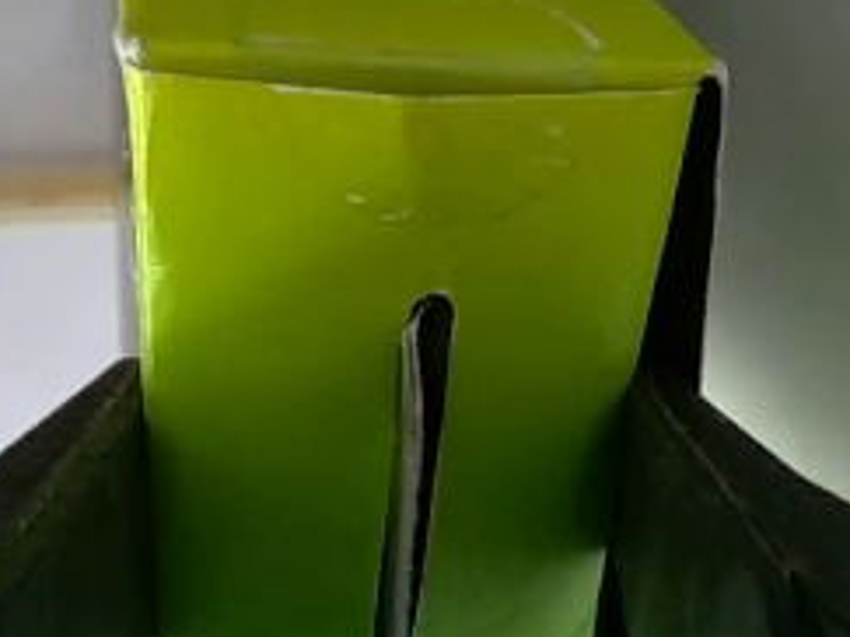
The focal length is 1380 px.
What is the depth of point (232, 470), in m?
0.126
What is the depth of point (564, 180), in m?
0.115
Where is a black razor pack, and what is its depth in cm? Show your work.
Location: (334, 243)
Edges: (141, 339), (641, 339)
Span in the image = 641 − 141 = 500 px
Real span ≈ 4.5 cm
Distance = focal length × real span ÷ span in the image = 1380 × 4.5 ÷ 500 = 12.4 cm
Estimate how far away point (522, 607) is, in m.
0.134
